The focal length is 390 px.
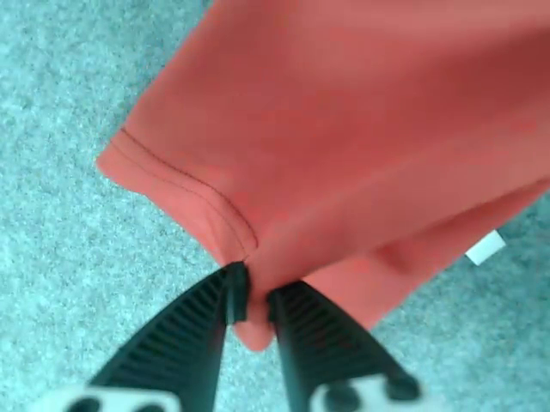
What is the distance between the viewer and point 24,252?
0.661 ft

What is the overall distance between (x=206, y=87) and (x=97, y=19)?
0.186 feet

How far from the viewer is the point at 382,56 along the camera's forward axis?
0.135m

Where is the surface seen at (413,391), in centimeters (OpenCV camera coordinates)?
(2.7, 3.5, 7.4)

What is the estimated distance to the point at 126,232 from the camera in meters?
0.188

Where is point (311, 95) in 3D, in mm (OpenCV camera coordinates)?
(14, -41, 142)

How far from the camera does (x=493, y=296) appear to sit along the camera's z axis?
0.165 meters

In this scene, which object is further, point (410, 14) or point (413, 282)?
point (413, 282)

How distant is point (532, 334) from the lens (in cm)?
16.7

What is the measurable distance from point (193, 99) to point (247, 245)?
6.4cm

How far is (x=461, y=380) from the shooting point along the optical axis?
0.584ft

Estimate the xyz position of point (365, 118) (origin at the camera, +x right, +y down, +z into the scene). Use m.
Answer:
(0.034, -0.033, 0.142)

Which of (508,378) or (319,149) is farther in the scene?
(508,378)

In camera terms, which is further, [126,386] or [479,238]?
[479,238]

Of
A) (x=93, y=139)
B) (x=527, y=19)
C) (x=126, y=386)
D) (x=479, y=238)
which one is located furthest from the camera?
(x=93, y=139)

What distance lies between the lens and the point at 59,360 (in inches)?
8.51

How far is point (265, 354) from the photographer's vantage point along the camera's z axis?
0.192 meters

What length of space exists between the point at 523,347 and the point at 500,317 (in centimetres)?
1.8

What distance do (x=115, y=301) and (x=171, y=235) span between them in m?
0.050

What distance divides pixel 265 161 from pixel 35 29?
11.8 cm

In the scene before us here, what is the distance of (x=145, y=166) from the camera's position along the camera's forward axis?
0.170m

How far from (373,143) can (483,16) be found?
0.175 ft

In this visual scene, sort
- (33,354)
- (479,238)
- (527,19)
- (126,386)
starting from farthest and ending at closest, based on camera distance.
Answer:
1. (33,354)
2. (479,238)
3. (527,19)
4. (126,386)
